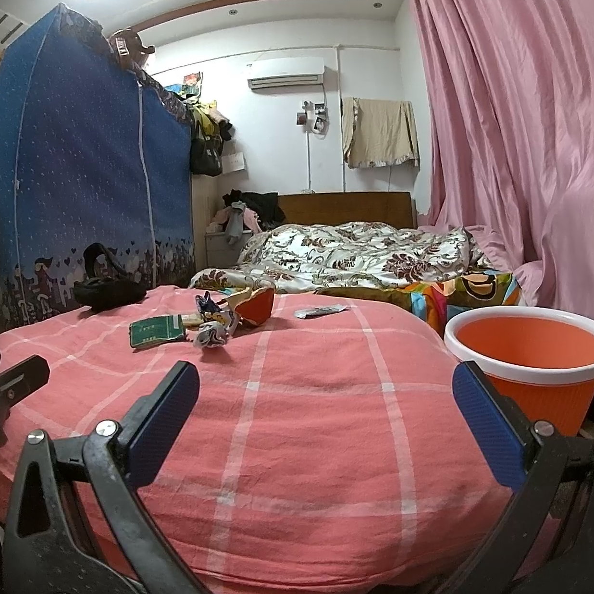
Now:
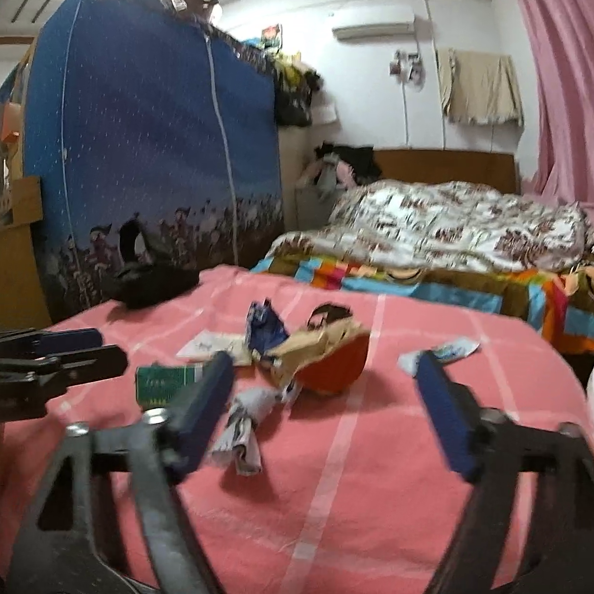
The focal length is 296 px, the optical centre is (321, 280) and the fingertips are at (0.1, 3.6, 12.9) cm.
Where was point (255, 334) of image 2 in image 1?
[203, 309]
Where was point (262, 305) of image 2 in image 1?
[203, 297]
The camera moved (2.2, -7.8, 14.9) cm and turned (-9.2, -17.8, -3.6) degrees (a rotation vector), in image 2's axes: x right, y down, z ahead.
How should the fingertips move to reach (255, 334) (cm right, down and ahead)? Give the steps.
Match in image 1: (203, 309)
Lens distortion: small
With the camera's turn undone = (203, 309) rotated by (9.2, 17.8, 3.6) degrees = (301, 256)
Shift in y = 256 - 334 = -78 px
Pixels from centre = 256 - 280 = -24 px
Depth = (focal length * move down - pixels from centre * move ahead) / shift = (296 * (-7.8) - (-24) * 14.9) / (-78) = (-2308.8 - (-357.6)) / (-78) = -1951.2 / (-78) = 25.0 cm
Right of the camera: about -5.7 cm
Down from the camera: about 4.7 cm
Offset = (right, down, depth) - fingertips = (-5.7, 4.7, 25.0) - (0.1, 3.6, 12.9) = (-5.8, 1.1, 12.1) cm
Between the fingers? no
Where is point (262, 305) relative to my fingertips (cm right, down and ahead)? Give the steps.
Match in image 1: (203, 297)
Lens distortion: small
With the camera's turn undone = (203, 297) rotated by (9.2, 17.8, 3.6) degrees = (301, 245)
Shift in y = 245 - 305 = -60 px
Pixels from centre = 245 - 280 = -35 px
Depth = (focal length * move down - pixels from centre * move ahead) / shift = (296 * (-7.8) - (-35) * 14.9) / (-60) = (-2308.8 - (-521.5)) / (-60) = -1787.3 / (-60) = 29.8 cm
Right of the camera = (x - centre x) * depth / focal length = (262 - 321) * 29.8 / 296 = -5.9 cm
Down from the camera = (y - centre y) * depth / focal length = (305 - 280) * 29.8 / 296 = 2.5 cm
Offset = (right, down, depth) - fingertips = (-5.9, 2.5, 29.8) - (0.1, 3.6, 12.9) = (-6.0, -1.1, 16.9) cm
Between the fingers? no
